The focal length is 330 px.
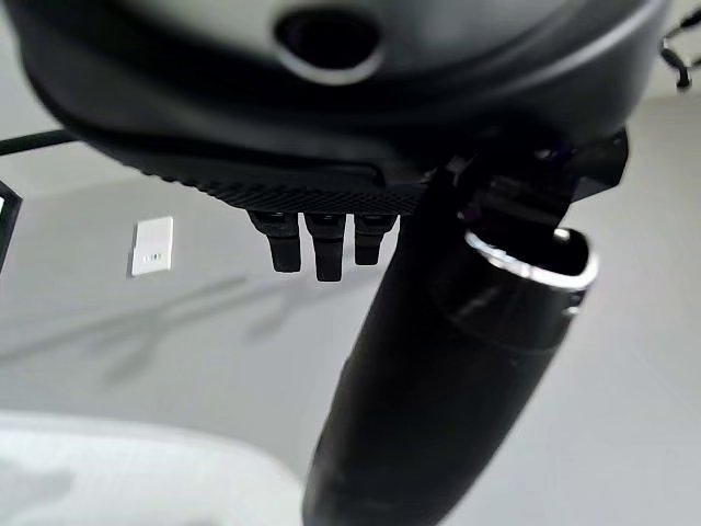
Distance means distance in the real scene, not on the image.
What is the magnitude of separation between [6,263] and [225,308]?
23.30 inches

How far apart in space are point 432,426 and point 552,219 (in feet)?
0.171

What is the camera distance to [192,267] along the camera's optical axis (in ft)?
2.497

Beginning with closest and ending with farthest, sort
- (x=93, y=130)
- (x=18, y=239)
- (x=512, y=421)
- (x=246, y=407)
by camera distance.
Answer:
(x=93, y=130) < (x=512, y=421) < (x=246, y=407) < (x=18, y=239)

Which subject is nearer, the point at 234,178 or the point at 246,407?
the point at 234,178

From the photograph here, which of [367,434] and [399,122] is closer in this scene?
[399,122]

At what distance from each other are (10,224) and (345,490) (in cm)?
119.6

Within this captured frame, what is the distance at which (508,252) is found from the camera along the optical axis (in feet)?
0.202

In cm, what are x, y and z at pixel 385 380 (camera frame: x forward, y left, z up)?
(7.7, -0.4, -2.4)

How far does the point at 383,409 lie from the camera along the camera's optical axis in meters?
0.079

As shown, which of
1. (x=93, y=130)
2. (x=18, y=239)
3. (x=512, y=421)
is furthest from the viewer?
(x=18, y=239)

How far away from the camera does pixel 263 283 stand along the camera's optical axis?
732 millimetres

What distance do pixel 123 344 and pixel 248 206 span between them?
0.776 m

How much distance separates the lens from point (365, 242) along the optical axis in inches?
8.13

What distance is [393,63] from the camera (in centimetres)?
4.8

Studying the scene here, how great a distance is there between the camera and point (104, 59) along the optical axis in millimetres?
42

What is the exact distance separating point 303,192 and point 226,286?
0.724 m

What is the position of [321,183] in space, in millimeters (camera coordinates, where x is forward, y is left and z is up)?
(70, 10, 19)

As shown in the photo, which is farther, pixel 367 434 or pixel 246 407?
pixel 246 407

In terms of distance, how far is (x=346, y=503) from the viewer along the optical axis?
0.283 ft

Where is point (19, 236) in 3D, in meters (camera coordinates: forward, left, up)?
(0.837, 0.886, 0.102)

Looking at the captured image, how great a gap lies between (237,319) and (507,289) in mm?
705

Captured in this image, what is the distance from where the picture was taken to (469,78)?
0.171 ft
